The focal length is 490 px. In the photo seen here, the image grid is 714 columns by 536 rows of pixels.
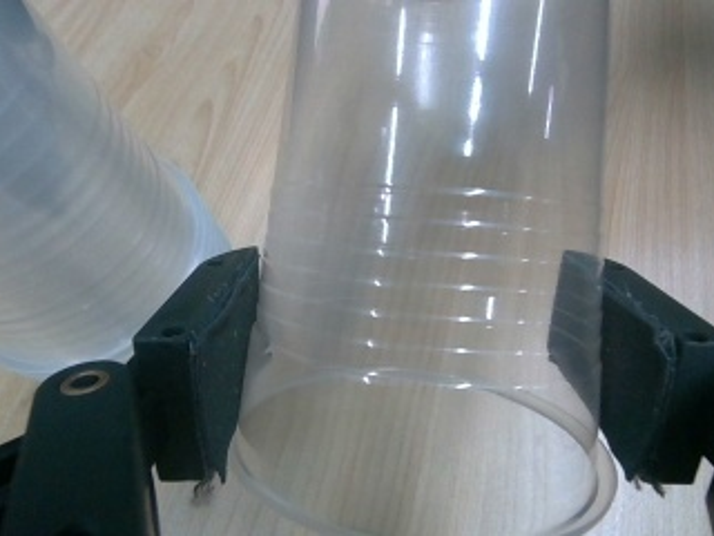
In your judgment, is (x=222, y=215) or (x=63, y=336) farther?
(x=222, y=215)

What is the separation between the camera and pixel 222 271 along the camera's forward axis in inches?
3.67

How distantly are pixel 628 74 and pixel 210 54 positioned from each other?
0.258 metres

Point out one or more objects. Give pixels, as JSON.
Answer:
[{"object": "single clear plastic cup", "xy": [438, 224]}]

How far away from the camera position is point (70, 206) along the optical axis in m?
0.098

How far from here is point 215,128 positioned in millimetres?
285

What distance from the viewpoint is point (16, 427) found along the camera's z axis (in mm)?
208

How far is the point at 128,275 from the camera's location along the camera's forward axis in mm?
115

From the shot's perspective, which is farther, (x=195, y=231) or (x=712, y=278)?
(x=712, y=278)

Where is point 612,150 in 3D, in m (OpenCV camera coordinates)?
(0.134, -0.062, 0.251)

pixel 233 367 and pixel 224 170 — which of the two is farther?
pixel 224 170

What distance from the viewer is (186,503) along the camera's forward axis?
18.7cm

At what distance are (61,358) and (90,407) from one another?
2.78 inches

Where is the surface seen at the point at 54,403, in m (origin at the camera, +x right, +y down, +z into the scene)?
(-0.040, 0.018, 0.063)

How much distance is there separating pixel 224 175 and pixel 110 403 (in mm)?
218

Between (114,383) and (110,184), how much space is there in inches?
2.16

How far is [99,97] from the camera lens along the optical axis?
0.106 m

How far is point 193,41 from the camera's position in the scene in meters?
0.328
